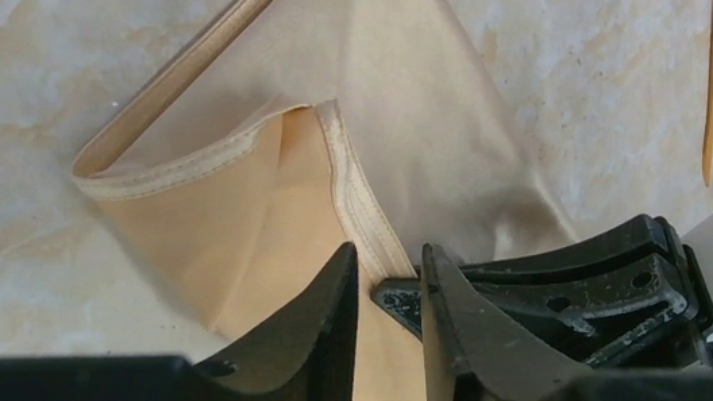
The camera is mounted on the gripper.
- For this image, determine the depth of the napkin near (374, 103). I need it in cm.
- 25.4 cm
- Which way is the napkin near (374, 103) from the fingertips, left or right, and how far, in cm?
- 0.7 cm to the left
